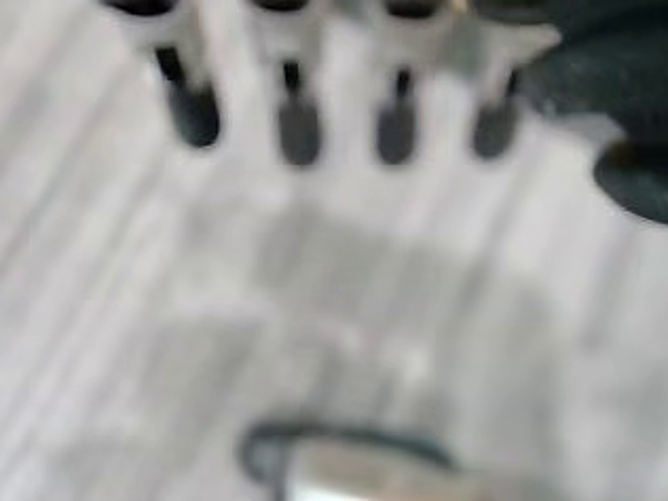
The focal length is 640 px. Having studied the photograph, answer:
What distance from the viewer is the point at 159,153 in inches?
21.56

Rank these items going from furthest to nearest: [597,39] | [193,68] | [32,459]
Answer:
[32,459]
[193,68]
[597,39]

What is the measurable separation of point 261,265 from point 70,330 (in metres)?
0.162

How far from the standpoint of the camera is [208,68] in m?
0.146

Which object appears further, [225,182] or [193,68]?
[225,182]

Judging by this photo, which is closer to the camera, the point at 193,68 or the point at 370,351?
the point at 193,68

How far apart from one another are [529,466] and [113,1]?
0.513 meters

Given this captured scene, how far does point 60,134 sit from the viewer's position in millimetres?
544

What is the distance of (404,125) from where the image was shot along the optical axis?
6.36 inches

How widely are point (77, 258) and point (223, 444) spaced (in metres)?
0.193

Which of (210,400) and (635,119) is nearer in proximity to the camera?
(635,119)

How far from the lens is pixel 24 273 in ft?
1.691

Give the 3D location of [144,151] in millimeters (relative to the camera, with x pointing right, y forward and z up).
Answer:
(-161, 547, 83)

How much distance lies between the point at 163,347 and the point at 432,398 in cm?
22.5

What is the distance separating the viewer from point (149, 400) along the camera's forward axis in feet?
1.651

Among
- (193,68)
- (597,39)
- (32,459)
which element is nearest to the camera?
(597,39)

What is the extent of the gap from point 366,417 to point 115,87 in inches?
13.90

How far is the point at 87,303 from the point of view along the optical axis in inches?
20.27

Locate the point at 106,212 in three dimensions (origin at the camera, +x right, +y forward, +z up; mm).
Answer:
(-189, 532, 31)

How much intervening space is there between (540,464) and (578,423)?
48 millimetres

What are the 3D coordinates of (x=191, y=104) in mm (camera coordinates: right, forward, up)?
(-33, 148, 33)

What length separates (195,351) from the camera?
1.689 feet

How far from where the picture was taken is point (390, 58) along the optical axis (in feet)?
0.467
